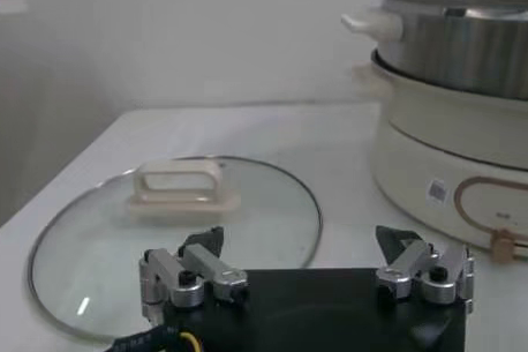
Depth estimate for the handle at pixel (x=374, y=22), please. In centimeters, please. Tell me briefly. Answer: Roughly 34.2 centimetres.
